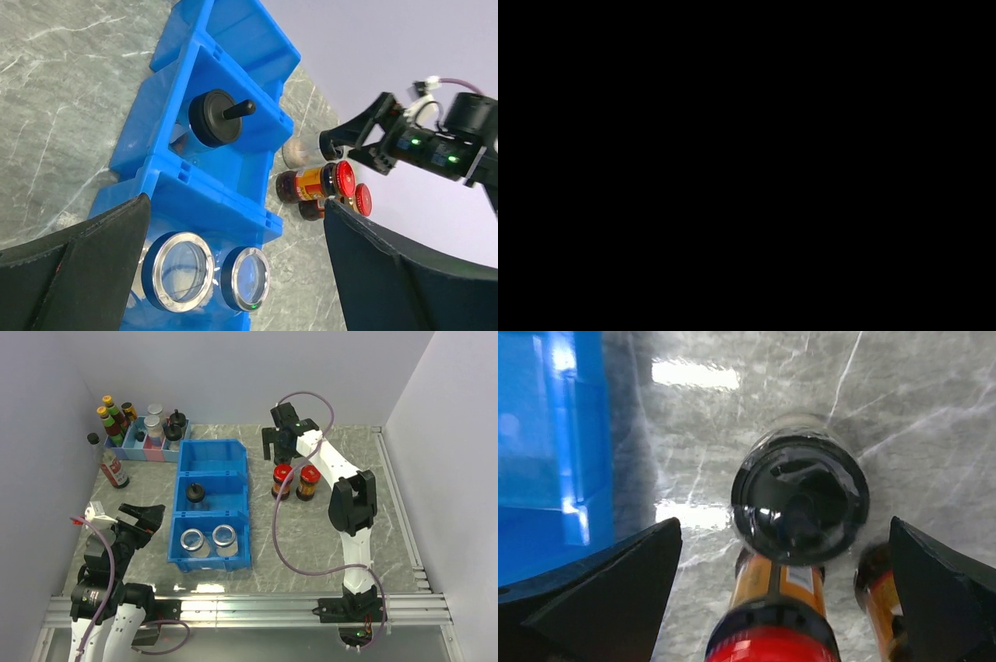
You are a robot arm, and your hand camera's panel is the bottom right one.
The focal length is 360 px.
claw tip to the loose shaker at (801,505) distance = 13 millimetres
